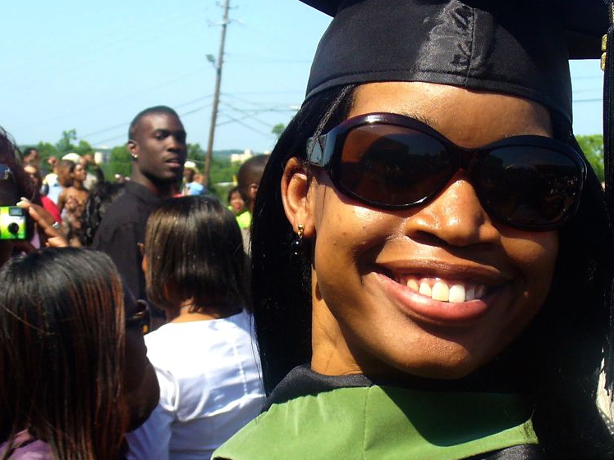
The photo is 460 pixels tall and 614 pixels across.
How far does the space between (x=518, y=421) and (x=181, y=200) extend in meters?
2.56

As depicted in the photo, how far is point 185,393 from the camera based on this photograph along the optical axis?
3.27 m

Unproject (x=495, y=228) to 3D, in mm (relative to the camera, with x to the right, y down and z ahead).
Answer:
(256, -2, 1344)

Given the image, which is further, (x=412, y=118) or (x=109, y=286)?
(x=109, y=286)

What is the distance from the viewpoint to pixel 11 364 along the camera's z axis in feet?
8.01

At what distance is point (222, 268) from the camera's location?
11.9ft

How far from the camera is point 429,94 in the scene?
54.7 inches

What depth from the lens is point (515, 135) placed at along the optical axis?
1363mm

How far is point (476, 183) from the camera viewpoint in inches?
52.4

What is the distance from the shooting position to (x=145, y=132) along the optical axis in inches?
246

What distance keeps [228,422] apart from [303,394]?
1.81 m

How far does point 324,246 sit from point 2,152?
242 centimetres

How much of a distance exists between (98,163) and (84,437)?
8.38 meters

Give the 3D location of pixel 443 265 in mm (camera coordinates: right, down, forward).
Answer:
(185, 48, 1338)

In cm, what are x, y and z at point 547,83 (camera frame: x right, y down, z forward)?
(35, -21, 145)

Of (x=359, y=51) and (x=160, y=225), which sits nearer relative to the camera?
(x=359, y=51)

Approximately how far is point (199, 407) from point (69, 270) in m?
0.94

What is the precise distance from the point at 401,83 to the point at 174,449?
220 centimetres

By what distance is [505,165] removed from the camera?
132 centimetres

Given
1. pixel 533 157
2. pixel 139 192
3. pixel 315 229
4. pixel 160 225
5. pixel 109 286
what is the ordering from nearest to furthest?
pixel 533 157, pixel 315 229, pixel 109 286, pixel 160 225, pixel 139 192

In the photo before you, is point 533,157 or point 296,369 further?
point 296,369

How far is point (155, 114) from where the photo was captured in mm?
6379

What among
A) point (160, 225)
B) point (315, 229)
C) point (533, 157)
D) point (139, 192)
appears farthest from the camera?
point (139, 192)
